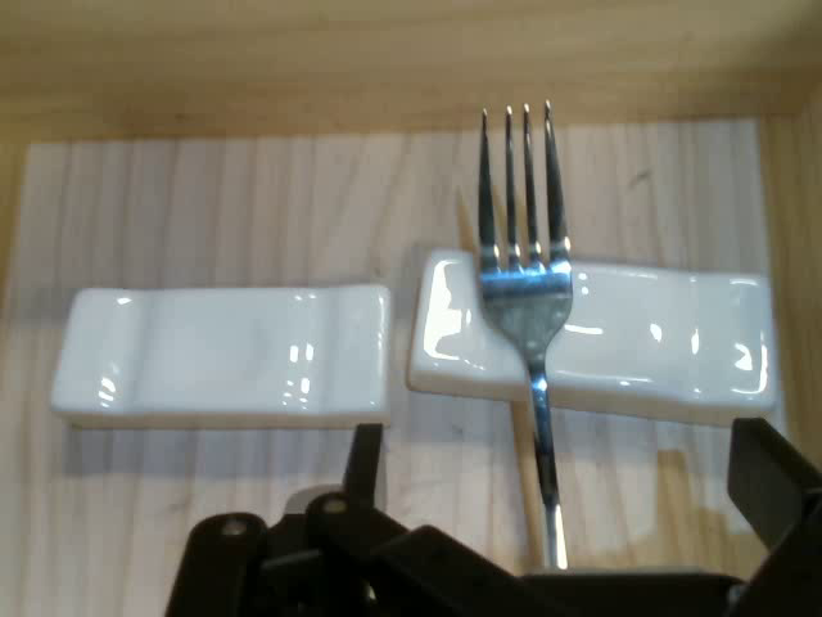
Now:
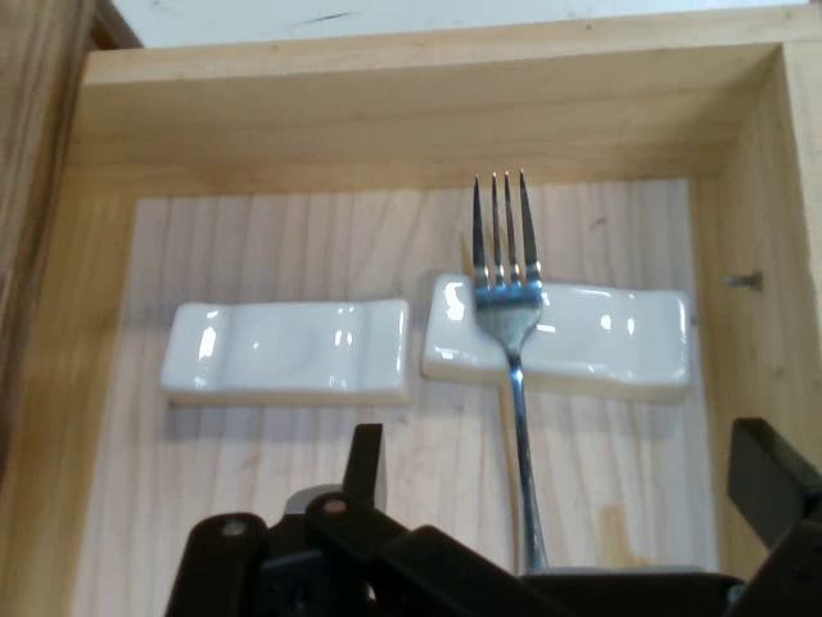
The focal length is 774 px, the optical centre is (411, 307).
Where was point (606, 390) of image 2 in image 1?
[658, 405]
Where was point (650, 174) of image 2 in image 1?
[709, 112]
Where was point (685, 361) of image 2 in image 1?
[765, 371]
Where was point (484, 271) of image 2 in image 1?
[493, 245]
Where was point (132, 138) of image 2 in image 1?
[2, 61]
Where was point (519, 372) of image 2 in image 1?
[542, 382]
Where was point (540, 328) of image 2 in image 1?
[569, 328]
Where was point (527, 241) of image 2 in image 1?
[552, 202]
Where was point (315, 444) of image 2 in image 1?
[267, 480]
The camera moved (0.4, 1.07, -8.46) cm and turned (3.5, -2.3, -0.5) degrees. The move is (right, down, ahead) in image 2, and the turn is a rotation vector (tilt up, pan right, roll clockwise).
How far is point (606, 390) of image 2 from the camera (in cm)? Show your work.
Match in image 1: (658, 405)
Lens distortion: small
Without the rotation = (658, 405) rotated by (-3.5, 2.3, 0.5) degrees = (694, 458)
Shift in x = 694 - 606 = 88 px
Pixels from centre = 694 - 411 = 283 px
Depth = (focal length · move right - pixels from centre · move ahead) / shift = (774 · 0.4 - 283 · (-8.46)) / 88 = (309.6 - (-2394.18)) / 88 = 2703.78 / 88 = 30.7 cm
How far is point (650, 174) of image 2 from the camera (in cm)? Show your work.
Match in image 1: (709, 112)
Lens distortion: small
Without the rotation = (709, 112) rotated by (-3.5, 2.3, 0.5) degrees = (742, 162)
Shift in x = 742 - 650 = 92 px
Pixels from centre = 742 - 411 = 331 px
Depth = (focal length · move right - pixels from centre · move ahead) / shift = (774 · 0.4 - 331 · (-8.46)) / 92 = (309.6 - (-2800.26)) / 92 = 3109.86 / 92 = 33.8 cm
